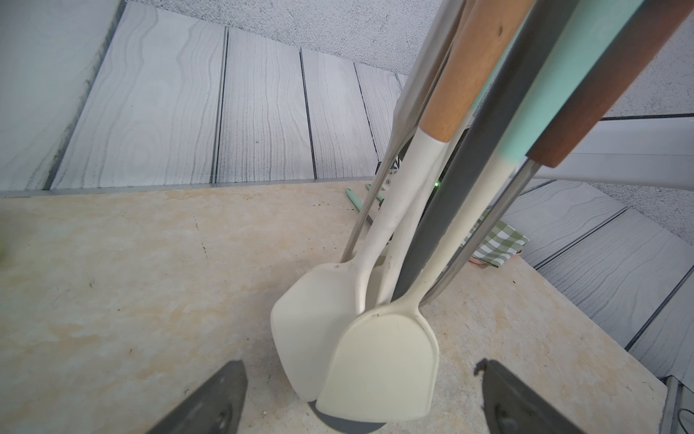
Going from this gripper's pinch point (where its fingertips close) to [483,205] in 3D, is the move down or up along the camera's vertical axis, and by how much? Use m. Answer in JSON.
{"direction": "up", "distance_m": 0.062}

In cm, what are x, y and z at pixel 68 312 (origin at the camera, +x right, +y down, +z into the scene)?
(-31.3, 8.3, 26.4)

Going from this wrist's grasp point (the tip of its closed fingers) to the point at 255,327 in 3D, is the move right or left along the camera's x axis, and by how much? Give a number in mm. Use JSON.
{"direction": "left", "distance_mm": 129}

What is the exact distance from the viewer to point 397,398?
18.5cm

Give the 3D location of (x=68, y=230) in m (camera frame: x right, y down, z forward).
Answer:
(-0.387, 0.000, 0.327)

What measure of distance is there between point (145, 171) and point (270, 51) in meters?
0.290

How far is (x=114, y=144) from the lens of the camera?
1.221 feet

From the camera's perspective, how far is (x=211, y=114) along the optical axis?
42.7 centimetres

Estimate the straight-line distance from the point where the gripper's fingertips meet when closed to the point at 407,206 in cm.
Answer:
7.8

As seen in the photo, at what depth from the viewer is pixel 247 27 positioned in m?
0.402

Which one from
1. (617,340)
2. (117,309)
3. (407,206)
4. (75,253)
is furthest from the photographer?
(617,340)

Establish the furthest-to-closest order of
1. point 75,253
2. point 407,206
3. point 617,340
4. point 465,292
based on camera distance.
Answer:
point 617,340, point 465,292, point 75,253, point 407,206

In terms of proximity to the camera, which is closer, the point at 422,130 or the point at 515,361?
the point at 422,130

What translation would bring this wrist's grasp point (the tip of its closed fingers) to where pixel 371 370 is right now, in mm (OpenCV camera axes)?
(12, 47, 85)

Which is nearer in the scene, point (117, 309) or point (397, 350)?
point (397, 350)

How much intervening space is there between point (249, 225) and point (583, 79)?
1.435 ft

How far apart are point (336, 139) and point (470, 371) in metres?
0.512

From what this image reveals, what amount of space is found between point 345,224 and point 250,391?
32.0cm

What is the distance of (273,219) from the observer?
0.457 m

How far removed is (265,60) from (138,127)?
9.05 inches

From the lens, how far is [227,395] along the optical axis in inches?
3.17

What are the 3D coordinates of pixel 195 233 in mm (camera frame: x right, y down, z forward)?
(-254, 5, 383)

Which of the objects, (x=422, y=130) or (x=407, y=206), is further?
(x=407, y=206)

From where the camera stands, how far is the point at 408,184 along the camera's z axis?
0.405ft

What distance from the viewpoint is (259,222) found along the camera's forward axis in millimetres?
443

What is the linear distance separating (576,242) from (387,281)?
654 millimetres

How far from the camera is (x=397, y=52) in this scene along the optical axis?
0.560 meters
